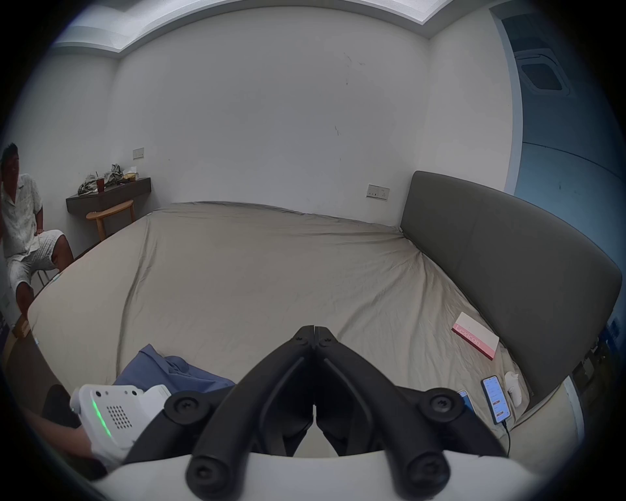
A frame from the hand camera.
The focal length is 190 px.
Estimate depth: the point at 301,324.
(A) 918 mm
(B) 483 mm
B

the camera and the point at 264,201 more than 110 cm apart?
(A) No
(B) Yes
B

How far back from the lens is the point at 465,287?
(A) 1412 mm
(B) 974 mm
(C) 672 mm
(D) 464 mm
C

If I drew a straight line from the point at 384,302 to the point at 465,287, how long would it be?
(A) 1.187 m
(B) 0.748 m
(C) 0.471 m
C

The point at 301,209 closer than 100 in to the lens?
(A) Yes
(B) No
A

